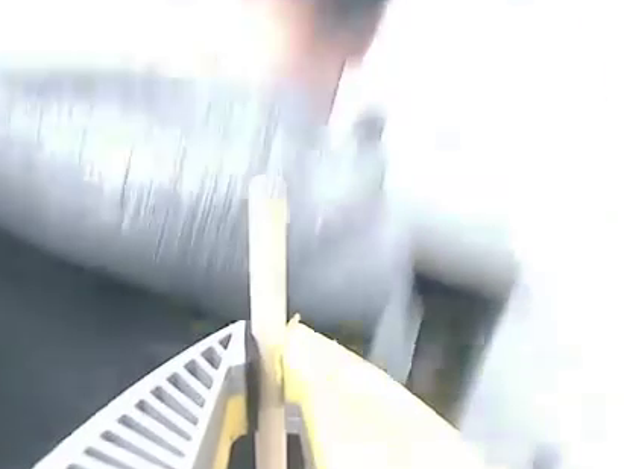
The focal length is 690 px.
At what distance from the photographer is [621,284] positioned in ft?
4.711

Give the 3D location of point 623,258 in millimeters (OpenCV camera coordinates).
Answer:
(637, 49, 1436)

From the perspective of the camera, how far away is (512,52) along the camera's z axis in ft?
4.823

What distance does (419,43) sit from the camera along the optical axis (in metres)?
1.511

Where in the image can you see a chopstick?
[266,261]

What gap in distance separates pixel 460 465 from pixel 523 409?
1.630 metres

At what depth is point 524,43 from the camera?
1.461 metres

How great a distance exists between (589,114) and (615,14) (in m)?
0.204

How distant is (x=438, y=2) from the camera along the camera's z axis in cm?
148.8

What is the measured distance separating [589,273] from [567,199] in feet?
0.537

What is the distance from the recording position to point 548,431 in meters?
1.581

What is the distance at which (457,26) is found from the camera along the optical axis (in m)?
1.488

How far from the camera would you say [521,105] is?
1482mm

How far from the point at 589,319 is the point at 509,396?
0.270m

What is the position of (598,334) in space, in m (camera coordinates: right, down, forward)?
(0.603, 0.210, 1.476)
